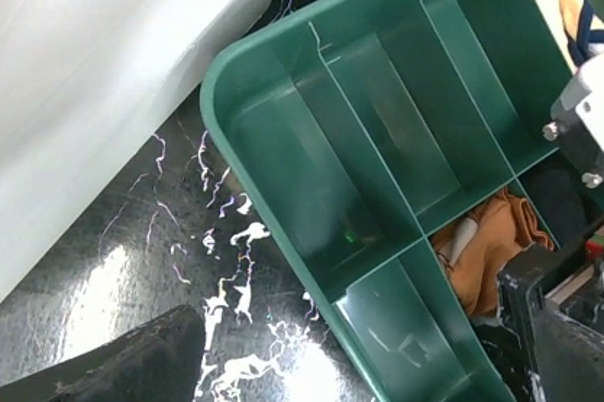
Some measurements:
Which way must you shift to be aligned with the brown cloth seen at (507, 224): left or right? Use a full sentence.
Relative to the end effector, the brown cloth falls on the right.
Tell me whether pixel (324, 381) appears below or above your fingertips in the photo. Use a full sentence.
In the photo, pixel (324, 381) is below the fingertips.
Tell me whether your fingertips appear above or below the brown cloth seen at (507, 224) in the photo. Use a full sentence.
In the photo, the fingertips are below the brown cloth seen at (507, 224).
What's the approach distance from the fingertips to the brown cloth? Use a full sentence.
The approach depth from the fingertips to the brown cloth is about 4.7 in.
